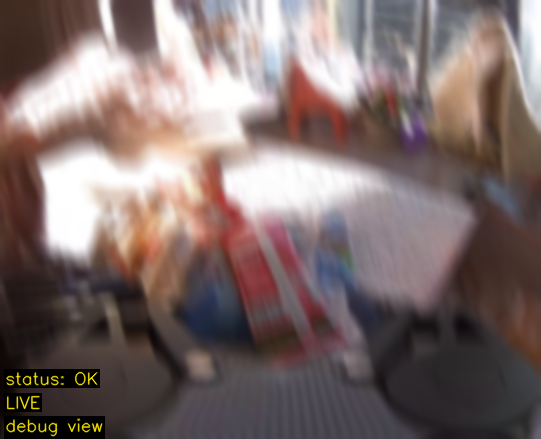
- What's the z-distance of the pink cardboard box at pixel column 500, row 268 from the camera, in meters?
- 0.204 m
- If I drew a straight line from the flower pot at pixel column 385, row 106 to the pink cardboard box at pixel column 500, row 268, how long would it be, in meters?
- 1.580 m
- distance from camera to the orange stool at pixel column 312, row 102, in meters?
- 1.552 m
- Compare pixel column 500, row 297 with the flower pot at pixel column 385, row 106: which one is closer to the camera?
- pixel column 500, row 297
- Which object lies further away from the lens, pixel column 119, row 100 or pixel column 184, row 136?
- pixel column 184, row 136
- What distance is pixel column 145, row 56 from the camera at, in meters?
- 0.722 m
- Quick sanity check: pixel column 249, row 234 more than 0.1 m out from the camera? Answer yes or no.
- yes
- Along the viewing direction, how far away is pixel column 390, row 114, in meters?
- 1.499 m
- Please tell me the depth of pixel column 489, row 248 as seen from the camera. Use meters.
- 0.216 m
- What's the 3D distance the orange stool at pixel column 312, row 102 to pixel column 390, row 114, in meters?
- 0.504 m
